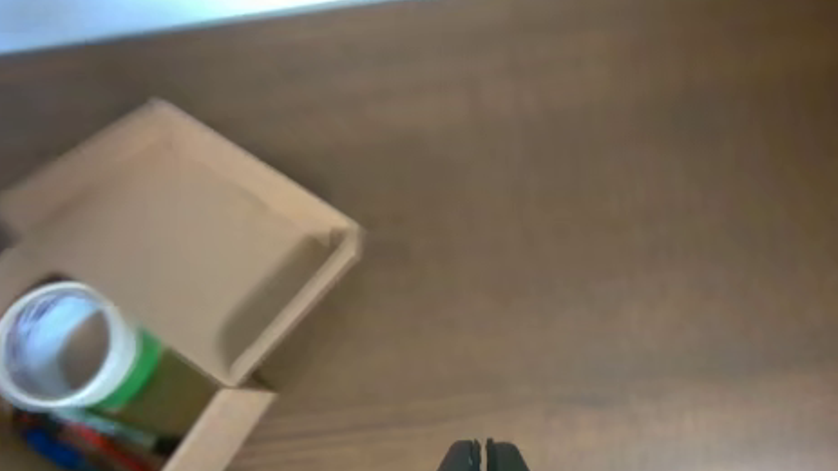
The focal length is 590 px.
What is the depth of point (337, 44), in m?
0.566
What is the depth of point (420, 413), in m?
0.481
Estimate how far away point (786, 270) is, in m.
0.514
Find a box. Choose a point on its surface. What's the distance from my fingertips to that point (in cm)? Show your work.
Where the fingertips would meet: at (484, 470), depth ≈ 9.5 cm
Box: at (158, 218), depth ≈ 46.3 cm
Ahead = object depth − fingertip depth = 46.3 − 9.5 = 36.8 cm
Right of the fingertips ≈ -25.9 cm
Down from the fingertips ≈ -6.3 cm
Total distance = √(ahead² + right² + down²) = √(36.8² + (-25.9)² + (-6.3)²) = 45.4 cm
